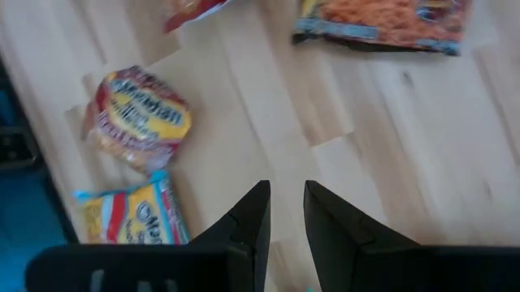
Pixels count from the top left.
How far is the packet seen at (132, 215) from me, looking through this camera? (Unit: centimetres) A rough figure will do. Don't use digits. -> Twenty-seven centimetres
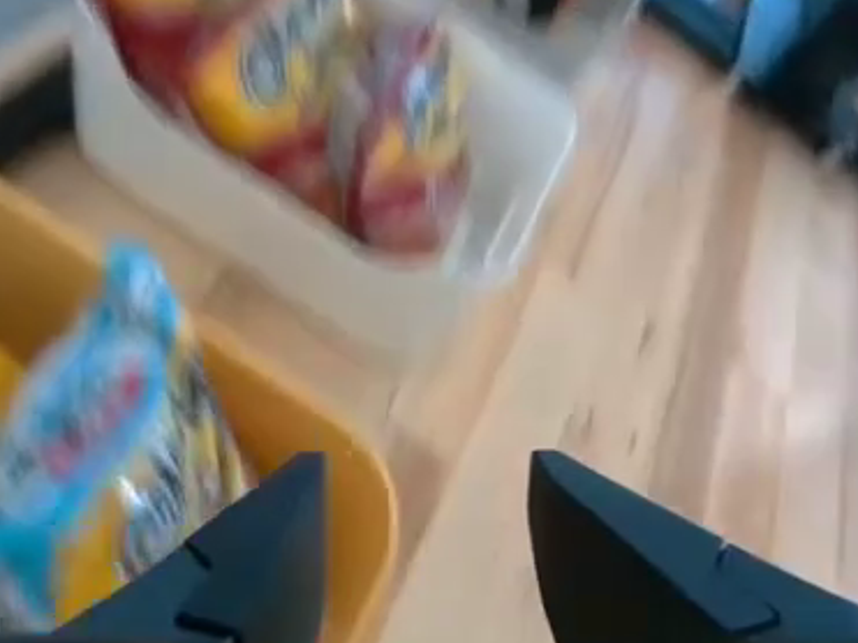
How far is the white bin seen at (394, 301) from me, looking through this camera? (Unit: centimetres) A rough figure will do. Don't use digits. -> Thirty centimetres
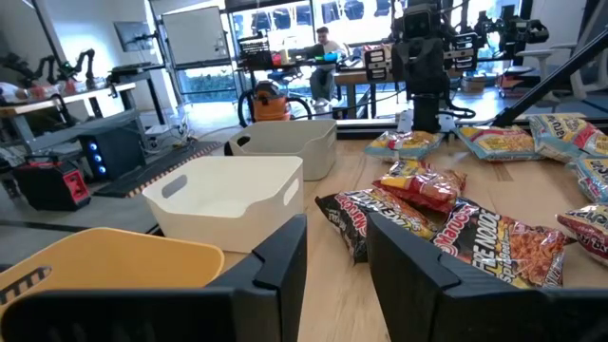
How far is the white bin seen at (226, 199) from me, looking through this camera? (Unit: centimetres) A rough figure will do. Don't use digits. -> Fifty-three centimetres
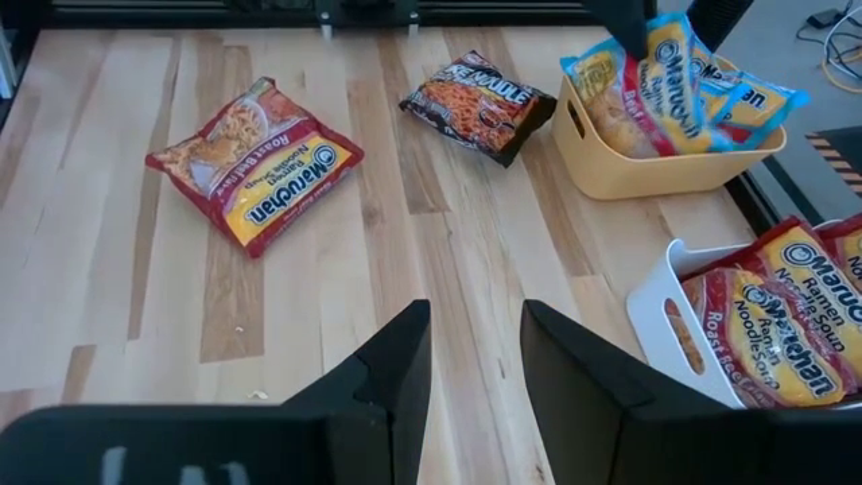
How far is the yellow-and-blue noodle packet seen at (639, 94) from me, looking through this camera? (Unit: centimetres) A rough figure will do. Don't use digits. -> Thirty-nine centimetres
